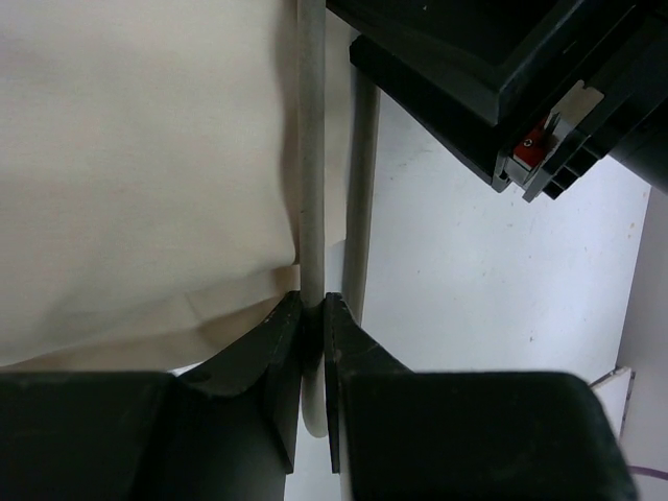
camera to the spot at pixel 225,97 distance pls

~0.143 m

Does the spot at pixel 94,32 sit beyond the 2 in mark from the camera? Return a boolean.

true

